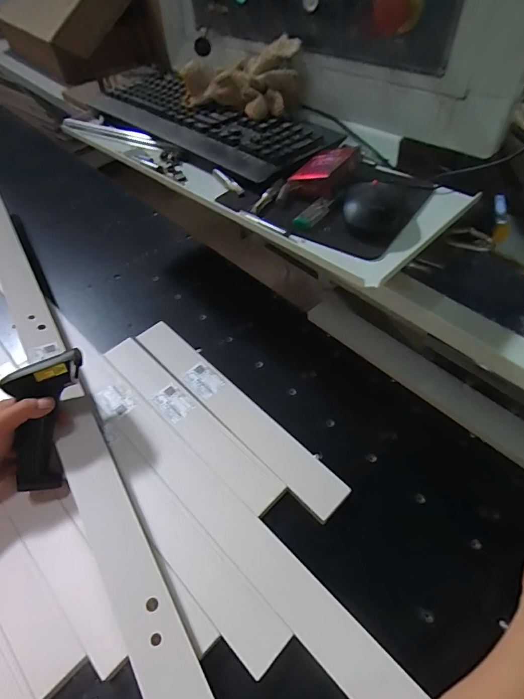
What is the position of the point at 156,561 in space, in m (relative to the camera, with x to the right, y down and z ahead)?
(-0.116, 0.232, 0.431)

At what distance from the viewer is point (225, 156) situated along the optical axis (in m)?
0.52

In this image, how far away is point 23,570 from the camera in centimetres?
43.3

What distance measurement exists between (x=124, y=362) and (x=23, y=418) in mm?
189

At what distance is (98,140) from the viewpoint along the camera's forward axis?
700mm

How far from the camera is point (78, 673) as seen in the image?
0.39 meters

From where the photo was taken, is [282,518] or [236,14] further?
[236,14]

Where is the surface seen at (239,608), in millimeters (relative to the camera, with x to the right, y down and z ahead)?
(-23, 263, 400)

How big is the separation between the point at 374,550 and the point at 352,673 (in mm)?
114

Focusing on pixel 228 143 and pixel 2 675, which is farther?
pixel 228 143

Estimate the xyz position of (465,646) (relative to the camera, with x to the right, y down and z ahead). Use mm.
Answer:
(198, 290, 384)

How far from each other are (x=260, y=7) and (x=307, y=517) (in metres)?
0.69

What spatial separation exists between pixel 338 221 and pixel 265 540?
1.197 feet

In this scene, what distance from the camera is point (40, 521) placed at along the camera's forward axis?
461 millimetres

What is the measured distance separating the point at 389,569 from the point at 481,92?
52.3cm

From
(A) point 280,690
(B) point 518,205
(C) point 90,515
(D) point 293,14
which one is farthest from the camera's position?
(B) point 518,205

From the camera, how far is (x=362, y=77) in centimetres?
48.2

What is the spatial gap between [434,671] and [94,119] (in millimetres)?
986

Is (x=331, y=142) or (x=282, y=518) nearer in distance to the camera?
(x=282, y=518)

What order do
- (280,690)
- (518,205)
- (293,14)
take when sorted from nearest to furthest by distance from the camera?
(280,690), (293,14), (518,205)

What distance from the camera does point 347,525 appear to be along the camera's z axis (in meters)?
0.46

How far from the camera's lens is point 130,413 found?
1.808ft

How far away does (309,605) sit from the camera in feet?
1.30
